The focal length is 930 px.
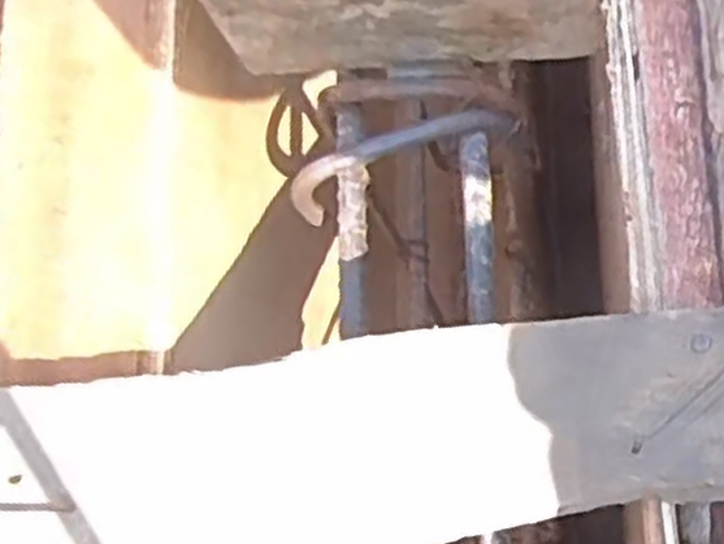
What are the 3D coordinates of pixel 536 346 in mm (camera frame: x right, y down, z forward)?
(59, 25, 316)

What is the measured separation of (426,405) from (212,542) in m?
0.084

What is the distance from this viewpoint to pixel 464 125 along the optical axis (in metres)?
0.402

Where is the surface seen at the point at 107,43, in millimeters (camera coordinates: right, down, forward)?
(-91, -85, 413)

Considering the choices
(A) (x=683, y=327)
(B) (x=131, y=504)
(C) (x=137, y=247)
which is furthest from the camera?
(C) (x=137, y=247)

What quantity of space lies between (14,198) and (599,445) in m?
0.241

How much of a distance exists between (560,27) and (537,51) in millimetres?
20

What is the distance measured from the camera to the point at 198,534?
0.328m

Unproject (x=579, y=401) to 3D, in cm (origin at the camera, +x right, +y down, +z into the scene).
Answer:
(7.3, 4.3, 30.7)

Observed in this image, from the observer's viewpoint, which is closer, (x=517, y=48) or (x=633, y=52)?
(x=633, y=52)

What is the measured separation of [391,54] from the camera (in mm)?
413

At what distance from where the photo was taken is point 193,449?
33.8cm

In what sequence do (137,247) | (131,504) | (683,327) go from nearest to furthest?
(683,327)
(131,504)
(137,247)

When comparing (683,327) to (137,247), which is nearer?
(683,327)

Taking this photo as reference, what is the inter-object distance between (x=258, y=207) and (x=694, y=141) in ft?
0.696

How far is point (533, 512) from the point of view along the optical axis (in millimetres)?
304

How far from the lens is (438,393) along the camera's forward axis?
32.1 cm

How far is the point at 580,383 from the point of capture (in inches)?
12.15

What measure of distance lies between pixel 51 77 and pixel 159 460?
0.161 m

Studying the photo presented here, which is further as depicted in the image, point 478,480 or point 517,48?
point 517,48

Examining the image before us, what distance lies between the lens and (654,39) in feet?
1.165

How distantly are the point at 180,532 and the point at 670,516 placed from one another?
0.546 feet

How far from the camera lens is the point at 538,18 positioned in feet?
1.247
